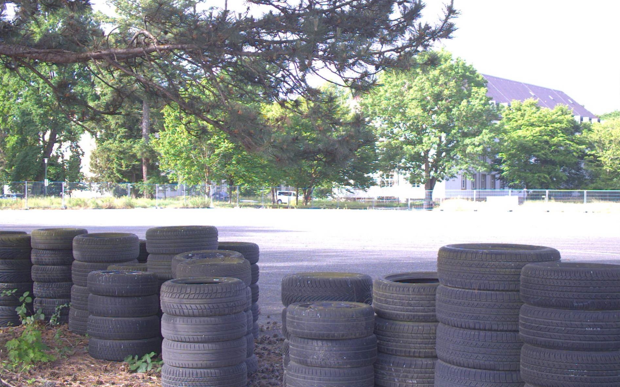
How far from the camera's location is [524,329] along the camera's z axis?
21.0ft

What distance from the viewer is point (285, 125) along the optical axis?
9.77m

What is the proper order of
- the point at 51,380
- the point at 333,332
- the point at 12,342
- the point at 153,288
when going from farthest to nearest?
the point at 12,342 → the point at 153,288 → the point at 51,380 → the point at 333,332

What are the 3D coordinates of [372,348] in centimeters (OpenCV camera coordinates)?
(39, 97, 701)

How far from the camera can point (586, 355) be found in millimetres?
5873

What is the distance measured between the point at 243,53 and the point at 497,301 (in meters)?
4.47

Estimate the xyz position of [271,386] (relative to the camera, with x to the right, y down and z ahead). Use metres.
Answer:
(-0.29, 1.46, 8.54)

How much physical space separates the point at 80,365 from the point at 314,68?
3161 millimetres

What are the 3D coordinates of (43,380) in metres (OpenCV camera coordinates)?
(-2.08, 1.46, 8.71)

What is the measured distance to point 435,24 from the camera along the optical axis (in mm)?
10085

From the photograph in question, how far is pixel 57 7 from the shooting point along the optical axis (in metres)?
12.0

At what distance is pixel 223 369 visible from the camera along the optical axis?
25.8 feet

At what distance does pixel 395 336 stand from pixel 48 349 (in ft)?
11.2

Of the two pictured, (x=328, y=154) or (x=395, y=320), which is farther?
(x=328, y=154)

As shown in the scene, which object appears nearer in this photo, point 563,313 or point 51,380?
point 563,313

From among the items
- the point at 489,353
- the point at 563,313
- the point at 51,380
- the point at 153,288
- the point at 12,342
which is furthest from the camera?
the point at 12,342

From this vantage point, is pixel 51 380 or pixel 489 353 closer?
pixel 489 353

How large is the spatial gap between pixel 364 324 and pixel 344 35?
3.63m

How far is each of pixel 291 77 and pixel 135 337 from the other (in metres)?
2.59

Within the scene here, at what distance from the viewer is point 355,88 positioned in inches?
399

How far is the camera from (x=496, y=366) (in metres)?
6.44

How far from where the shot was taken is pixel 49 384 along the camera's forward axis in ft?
27.7

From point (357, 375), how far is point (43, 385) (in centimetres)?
275
